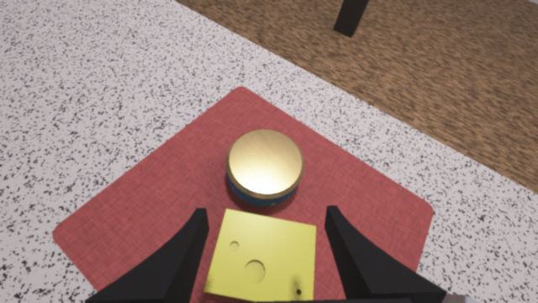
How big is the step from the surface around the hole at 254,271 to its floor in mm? 5
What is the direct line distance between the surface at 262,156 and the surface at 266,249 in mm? 90
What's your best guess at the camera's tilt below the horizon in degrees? 58
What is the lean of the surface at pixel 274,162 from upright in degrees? 90
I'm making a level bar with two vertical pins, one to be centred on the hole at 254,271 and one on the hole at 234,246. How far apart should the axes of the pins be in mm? 28
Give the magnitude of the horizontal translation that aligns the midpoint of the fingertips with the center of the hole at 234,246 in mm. 21
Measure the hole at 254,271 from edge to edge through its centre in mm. 18
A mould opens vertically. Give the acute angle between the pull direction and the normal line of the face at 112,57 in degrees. 0
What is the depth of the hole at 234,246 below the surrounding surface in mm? 3
